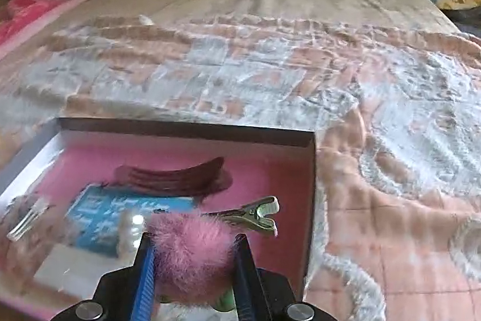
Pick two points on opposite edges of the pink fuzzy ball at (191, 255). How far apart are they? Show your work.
Actual span: about 3.3 cm
Opposite edges: (190, 303), (192, 213)
Apparent span = sqrt((192 - 190)^2 + (303 - 213)^2) = 90 px
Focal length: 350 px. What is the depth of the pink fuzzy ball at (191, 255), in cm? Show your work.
Depth = focal length * actual span / apparent span = 350 * 3.3 / 90 = 12.8 cm
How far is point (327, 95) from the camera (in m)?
0.43
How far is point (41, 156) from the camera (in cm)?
38.2
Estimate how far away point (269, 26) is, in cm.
62.7
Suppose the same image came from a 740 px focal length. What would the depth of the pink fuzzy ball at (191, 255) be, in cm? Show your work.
Depth = focal length * actual span / apparent span = 740 * 3.3 / 90 = 27.1 cm
